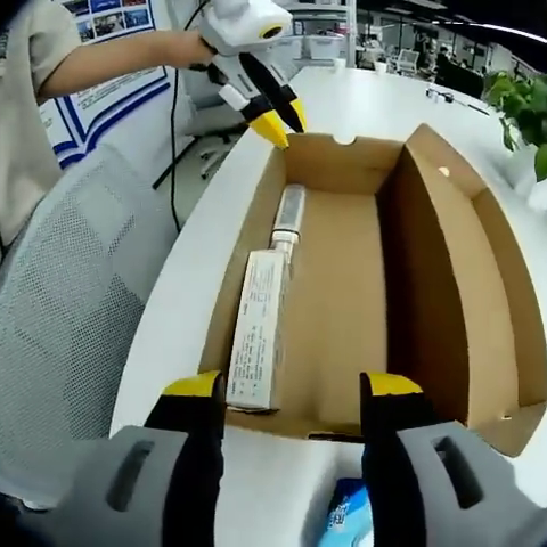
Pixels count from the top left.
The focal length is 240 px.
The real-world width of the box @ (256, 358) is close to 0.03 m.
